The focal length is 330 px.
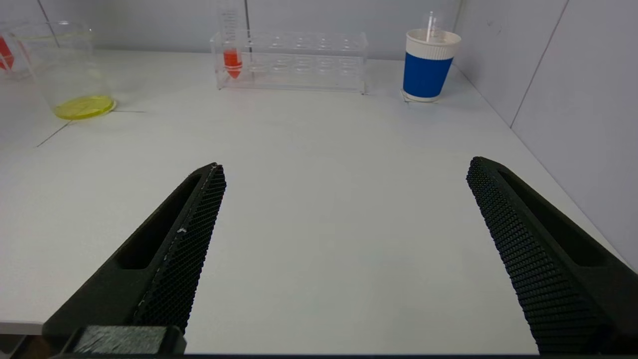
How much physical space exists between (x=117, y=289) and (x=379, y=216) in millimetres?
254

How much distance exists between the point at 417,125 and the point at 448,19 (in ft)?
1.057

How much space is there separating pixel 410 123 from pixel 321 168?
0.541ft

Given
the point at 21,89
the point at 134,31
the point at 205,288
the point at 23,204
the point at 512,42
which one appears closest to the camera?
the point at 205,288

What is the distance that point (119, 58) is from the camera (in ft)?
2.035

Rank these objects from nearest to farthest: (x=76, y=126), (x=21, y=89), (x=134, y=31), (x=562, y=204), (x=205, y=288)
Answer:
(x=205, y=288) < (x=562, y=204) < (x=76, y=126) < (x=21, y=89) < (x=134, y=31)

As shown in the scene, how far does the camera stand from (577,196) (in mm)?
329

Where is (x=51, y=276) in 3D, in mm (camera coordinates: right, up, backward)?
(-203, -70, -242)

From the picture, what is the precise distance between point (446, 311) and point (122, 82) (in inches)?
22.63

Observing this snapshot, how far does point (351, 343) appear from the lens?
0.690ft

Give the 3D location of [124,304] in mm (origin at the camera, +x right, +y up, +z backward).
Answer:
(-41, -25, -67)

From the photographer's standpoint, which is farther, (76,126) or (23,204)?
(76,126)

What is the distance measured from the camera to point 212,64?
604 millimetres

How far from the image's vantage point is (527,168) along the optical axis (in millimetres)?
375

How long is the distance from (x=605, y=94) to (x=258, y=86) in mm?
441

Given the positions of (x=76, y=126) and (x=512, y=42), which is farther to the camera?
(x=512, y=42)

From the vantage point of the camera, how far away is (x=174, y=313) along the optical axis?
0.265 feet

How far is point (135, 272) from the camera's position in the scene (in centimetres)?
7.4

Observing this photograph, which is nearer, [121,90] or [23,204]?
[23,204]

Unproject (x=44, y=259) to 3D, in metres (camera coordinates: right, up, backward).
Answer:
(-0.218, -0.060, -0.253)

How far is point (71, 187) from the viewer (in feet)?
1.055

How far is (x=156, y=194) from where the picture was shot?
0.318 metres

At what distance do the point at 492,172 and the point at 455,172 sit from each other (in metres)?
0.271
